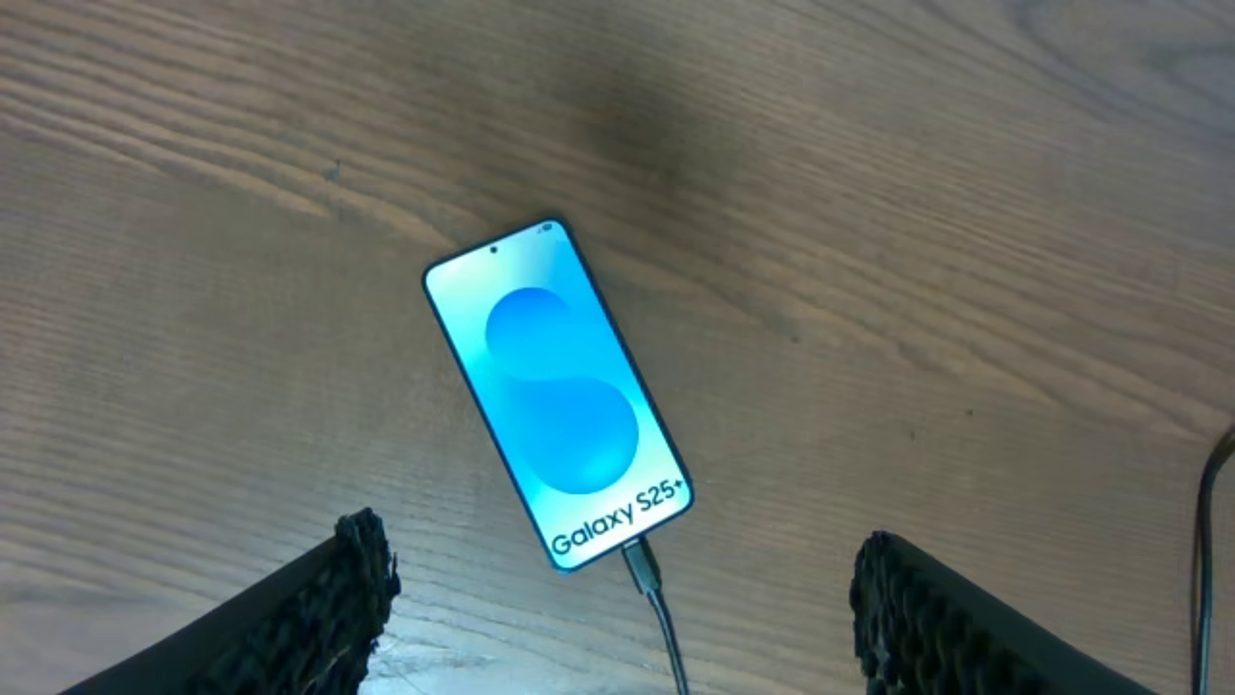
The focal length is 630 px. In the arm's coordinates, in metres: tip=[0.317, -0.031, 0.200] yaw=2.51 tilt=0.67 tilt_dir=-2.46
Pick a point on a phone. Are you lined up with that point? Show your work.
Phone: pixel (537, 346)
Where the gripper would land, going straight down: (533, 499)
Gap right in the image ≈ 0.000 m
Gap up in the image ≈ 0.072 m
Image right, in the arm's axes = (cos(yaw), sin(yaw)) = (cos(2.51), sin(2.51)) = (-0.807, 0.590)
Image up, in the arm's axes = (-sin(yaw), cos(yaw)) = (-0.590, -0.807)
Move = gap right × image right + gap up × image up = 0.000 × (-0.807, 0.590) + 0.072 × (-0.590, -0.807) = (-0.042, -0.058) m
Goal = tip + move = (0.317, -0.031) + (-0.042, -0.058) = (0.275, -0.089) m
Length of the move = √((-0.042)² + (-0.058)²) = 0.072 m
Lined up (within 0.02 m)? 0.072 ≥ 0.02, so no
